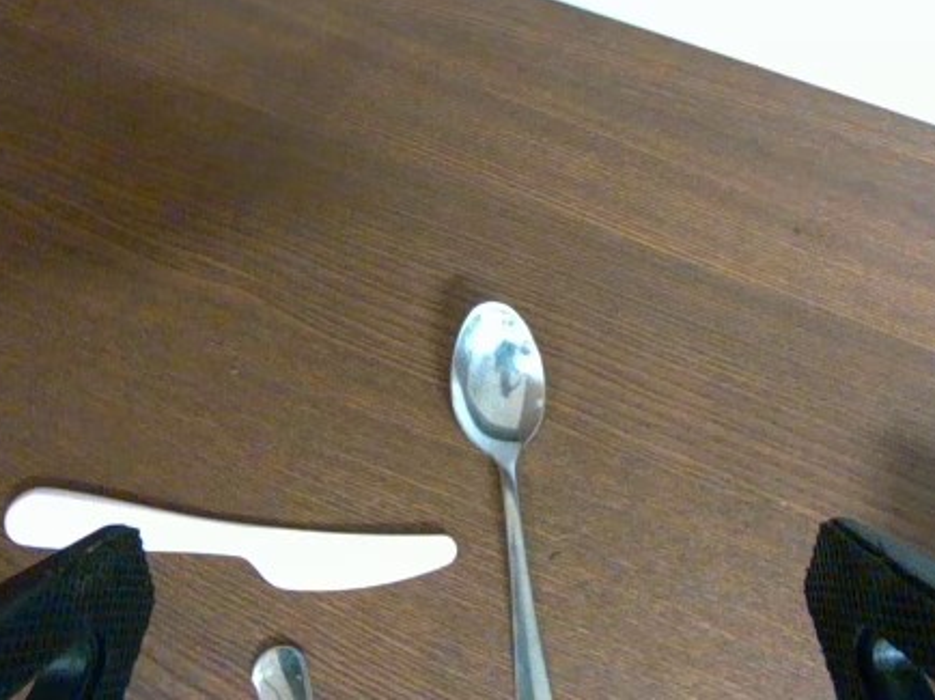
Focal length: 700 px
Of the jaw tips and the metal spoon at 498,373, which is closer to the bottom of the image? the jaw tips
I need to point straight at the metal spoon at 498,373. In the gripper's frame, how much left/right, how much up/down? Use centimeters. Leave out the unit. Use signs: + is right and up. [0.6, -8.0]
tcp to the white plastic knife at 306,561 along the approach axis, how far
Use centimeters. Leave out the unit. 13.2
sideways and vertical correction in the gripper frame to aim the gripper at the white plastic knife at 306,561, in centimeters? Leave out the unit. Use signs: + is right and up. [-6.9, -13.6]
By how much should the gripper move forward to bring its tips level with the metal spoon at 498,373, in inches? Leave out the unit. 7.2
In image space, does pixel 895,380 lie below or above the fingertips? above
